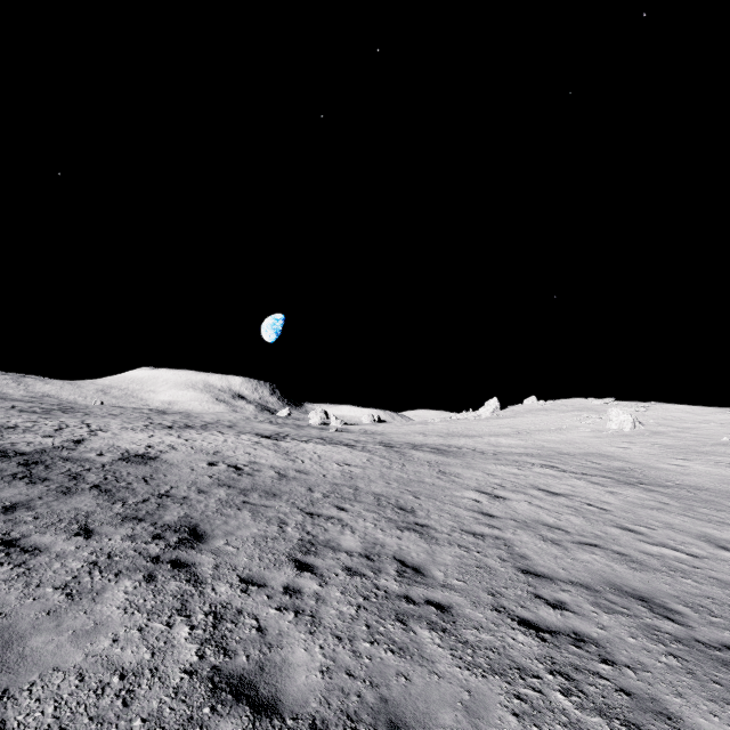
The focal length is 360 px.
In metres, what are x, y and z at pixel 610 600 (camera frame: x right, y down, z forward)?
(4.18, 4.01, 6.21)

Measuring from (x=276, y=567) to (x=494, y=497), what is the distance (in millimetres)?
9724

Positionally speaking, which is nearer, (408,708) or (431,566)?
(408,708)

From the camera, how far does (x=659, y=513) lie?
1270cm

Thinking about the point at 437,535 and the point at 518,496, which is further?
the point at 518,496

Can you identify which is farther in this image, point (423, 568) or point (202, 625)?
point (423, 568)

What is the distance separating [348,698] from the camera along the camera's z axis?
11.3 feet

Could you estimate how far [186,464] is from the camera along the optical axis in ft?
48.4

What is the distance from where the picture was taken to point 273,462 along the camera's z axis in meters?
17.2

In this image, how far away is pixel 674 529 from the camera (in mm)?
10953

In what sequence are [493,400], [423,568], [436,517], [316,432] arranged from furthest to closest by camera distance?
1. [493,400]
2. [316,432]
3. [436,517]
4. [423,568]

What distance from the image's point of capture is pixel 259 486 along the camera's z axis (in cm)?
1216

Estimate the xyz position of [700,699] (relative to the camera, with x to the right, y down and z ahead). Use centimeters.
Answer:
(364, 363, 396)

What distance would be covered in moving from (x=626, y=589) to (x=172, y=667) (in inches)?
296

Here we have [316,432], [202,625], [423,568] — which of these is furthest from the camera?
[316,432]

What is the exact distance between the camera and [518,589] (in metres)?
6.29

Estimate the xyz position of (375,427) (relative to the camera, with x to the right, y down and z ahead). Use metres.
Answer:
(1.82, 10.44, 61.28)

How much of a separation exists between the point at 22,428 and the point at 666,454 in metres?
43.5

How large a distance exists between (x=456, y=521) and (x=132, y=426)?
96.4 ft

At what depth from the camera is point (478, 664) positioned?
4.16 meters

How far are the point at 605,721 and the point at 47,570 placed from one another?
23.1ft

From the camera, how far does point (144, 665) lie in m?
3.57

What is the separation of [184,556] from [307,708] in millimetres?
3880
